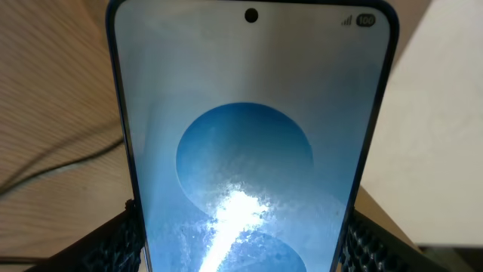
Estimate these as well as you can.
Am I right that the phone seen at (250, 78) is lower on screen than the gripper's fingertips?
No
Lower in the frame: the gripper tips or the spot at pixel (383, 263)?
The spot at pixel (383, 263)
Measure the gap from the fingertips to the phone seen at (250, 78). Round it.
About 6 cm
